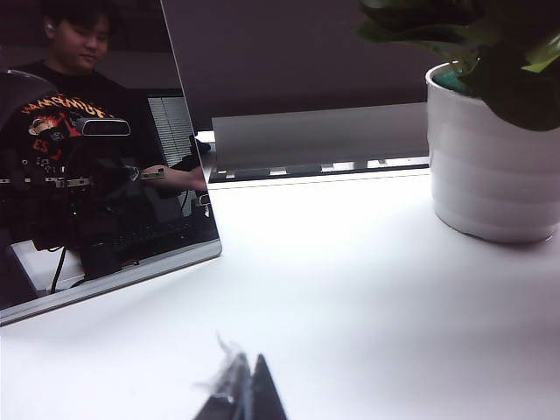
**Question:** Figure out whether the pot located at x=489, y=166 lies left or right of the hand. Tell me briefly.
**Answer:** Should be right.

**Question:** Compute the distance along the gripper's forward axis from the finger tips to the pot located at x=489, y=166. Tell me briefly.
**Answer:** About 22.9 cm along the axis.

